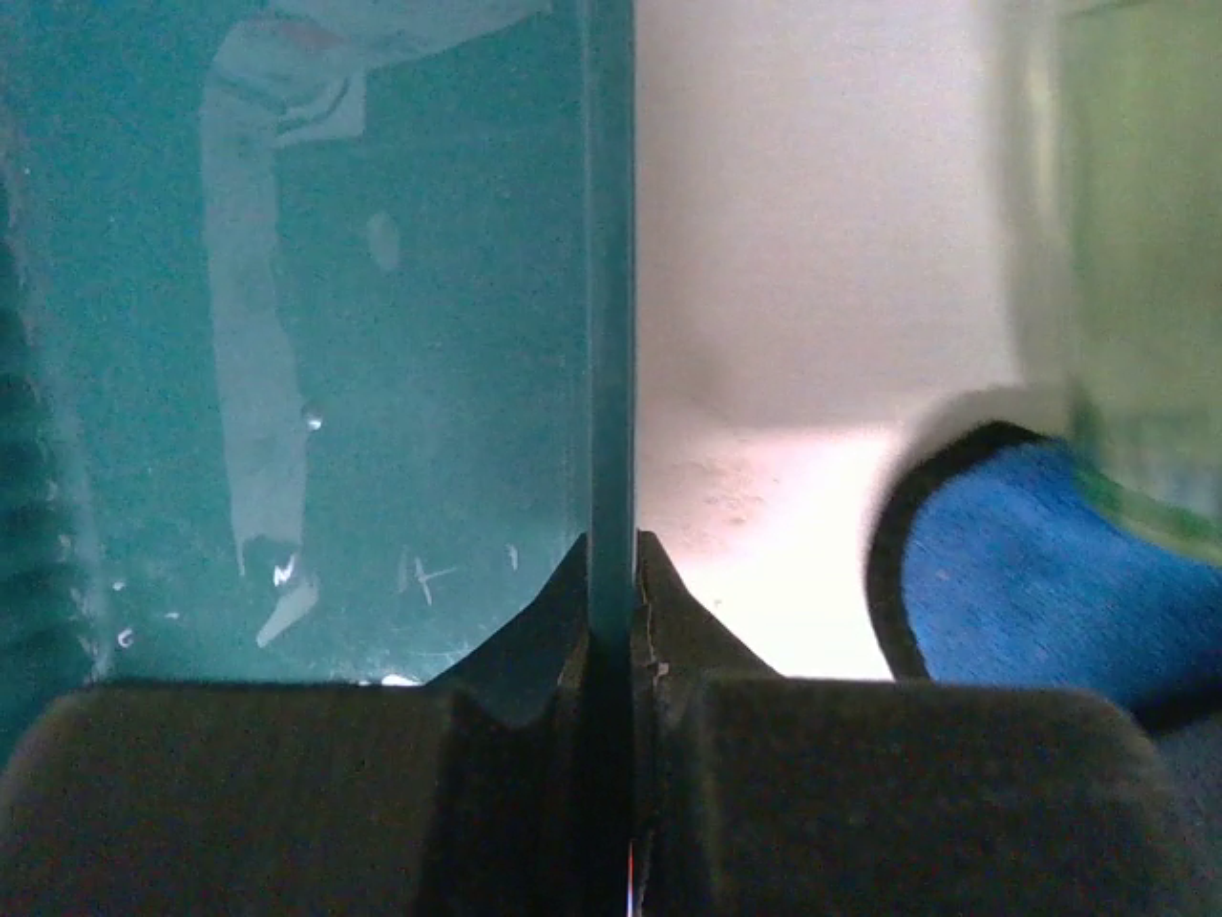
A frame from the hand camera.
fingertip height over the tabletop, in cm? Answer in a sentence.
To bring its tips level with the tabletop, the hand must descend 3.6 centimeters.
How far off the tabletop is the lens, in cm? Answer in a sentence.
The lens's height over the tabletop is 17.4 centimeters.
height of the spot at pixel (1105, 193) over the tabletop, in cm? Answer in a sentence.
The spot at pixel (1105, 193) is 3.9 centimeters above the tabletop.
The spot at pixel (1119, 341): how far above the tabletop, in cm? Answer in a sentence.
The spot at pixel (1119, 341) is 4.3 centimeters above the tabletop.
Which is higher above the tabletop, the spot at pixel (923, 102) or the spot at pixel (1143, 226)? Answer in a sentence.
Of the spot at pixel (923, 102) and the spot at pixel (1143, 226), the spot at pixel (1143, 226) is higher.
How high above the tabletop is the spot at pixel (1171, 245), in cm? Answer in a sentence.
Measured up from the tabletop, the spot at pixel (1171, 245) is at 4.9 centimeters.
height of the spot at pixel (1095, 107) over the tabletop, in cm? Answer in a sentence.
Measured up from the tabletop, the spot at pixel (1095, 107) is at 3.3 centimeters.
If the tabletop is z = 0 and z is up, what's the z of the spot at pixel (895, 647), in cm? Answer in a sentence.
The spot at pixel (895, 647) is 0.0 centimeters above the tabletop.
